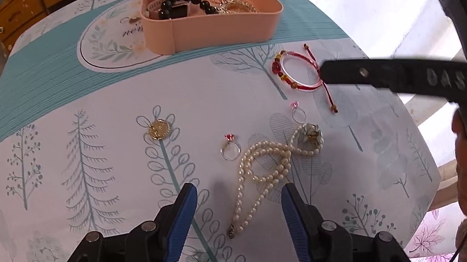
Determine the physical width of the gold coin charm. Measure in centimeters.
2.0 cm
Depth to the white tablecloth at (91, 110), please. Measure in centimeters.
16.6 cm
